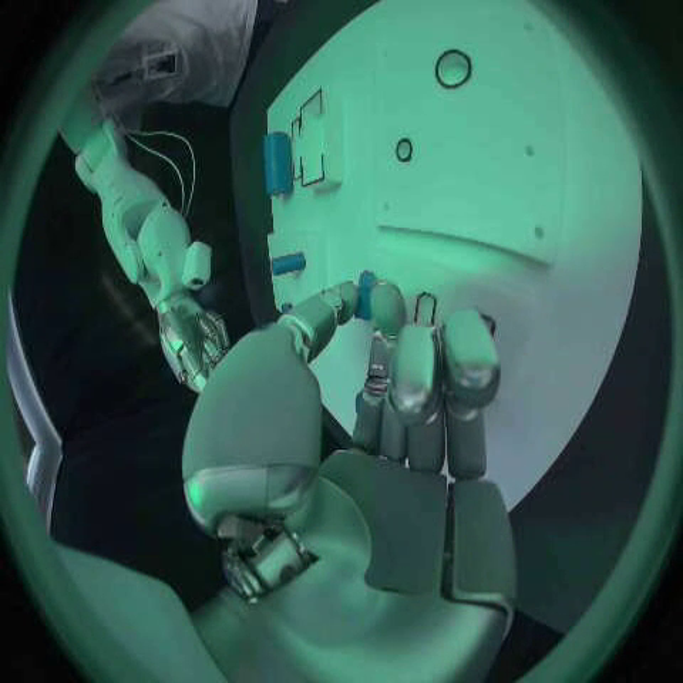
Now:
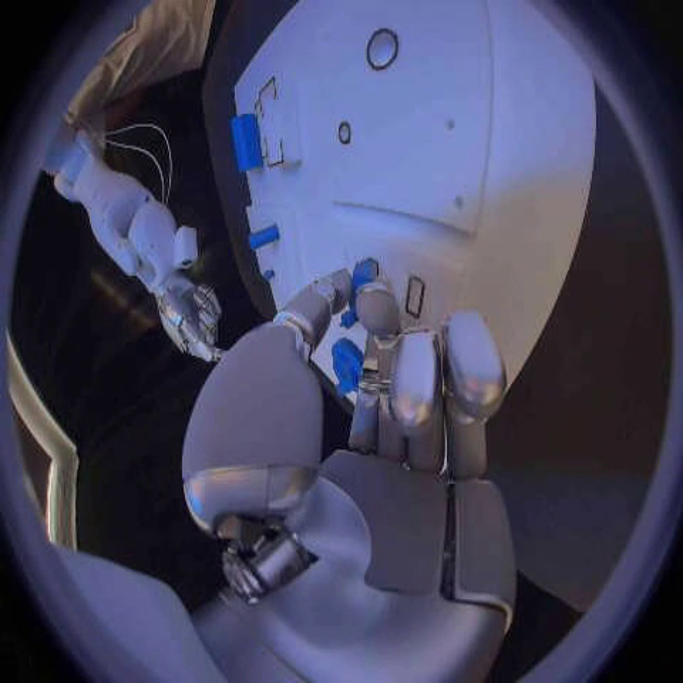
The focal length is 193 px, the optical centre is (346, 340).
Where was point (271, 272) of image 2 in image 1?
[288, 305]
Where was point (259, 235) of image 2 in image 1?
[281, 261]
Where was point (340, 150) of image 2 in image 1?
[397, 168]
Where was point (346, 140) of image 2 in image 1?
[406, 157]
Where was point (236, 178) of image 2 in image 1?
[260, 204]
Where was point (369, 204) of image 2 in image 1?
[430, 229]
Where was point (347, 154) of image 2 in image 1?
[406, 173]
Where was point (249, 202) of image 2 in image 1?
[271, 230]
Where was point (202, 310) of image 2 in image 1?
[207, 340]
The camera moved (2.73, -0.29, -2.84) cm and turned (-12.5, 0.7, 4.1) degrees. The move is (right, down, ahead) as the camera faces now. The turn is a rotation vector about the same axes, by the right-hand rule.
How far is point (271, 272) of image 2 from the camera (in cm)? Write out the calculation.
Match in image 1: (288, 305)
Lens distortion: too large to triangulate
Depth by eye ≈ 26.5 cm
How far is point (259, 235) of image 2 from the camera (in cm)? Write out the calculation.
Match in image 1: (281, 261)
Lens distortion: too large to triangulate
Depth by eye ≈ 19.3 cm
